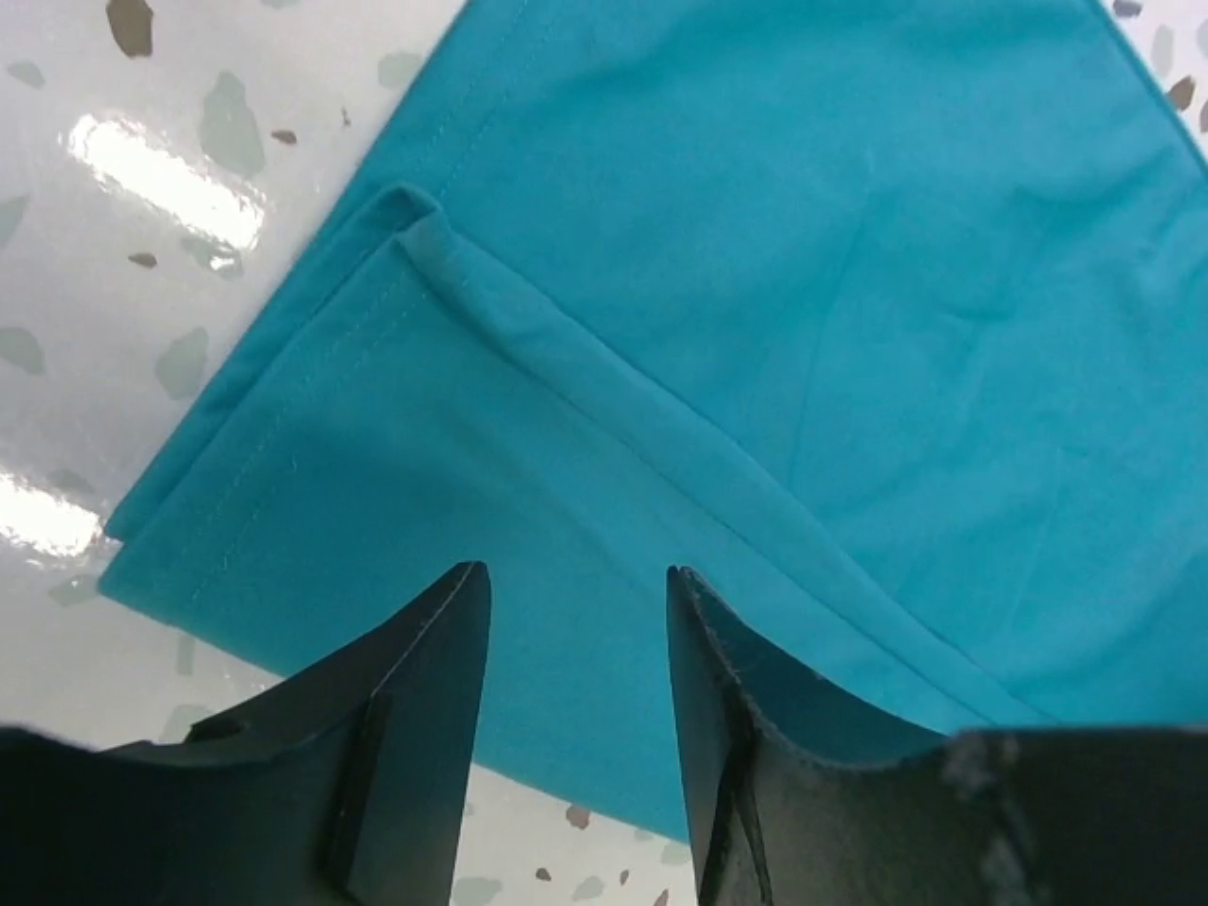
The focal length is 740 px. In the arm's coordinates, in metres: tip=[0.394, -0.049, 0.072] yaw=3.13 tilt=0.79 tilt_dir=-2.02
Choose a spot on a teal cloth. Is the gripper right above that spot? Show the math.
Teal cloth: at (799, 301)
Spot straight below the gripper: (501, 520)
Offset right in the image ≈ 0.096 m
Offset up in the image ≈ 0.061 m
Image right, in the arm's axes = (cos(yaw), sin(yaw)) = (cos(3.13), sin(3.13)) = (-1.000, 0.012)
Image up, in the arm's axes = (-sin(yaw), cos(yaw)) = (-0.012, -1.000)
Move = offset right × image right + offset up × image up = 0.096 × (-1.000, 0.012) + 0.061 × (-0.012, -1.000) = (-0.097, -0.060) m
Goal = tip + move = (0.394, -0.049) + (-0.097, -0.060) = (0.297, -0.109) m
Distance to move = √((-0.097)² + (-0.060)²) = 0.114 m
Lined up (within 0.02 m)? 0.114 ≥ 0.02, so no
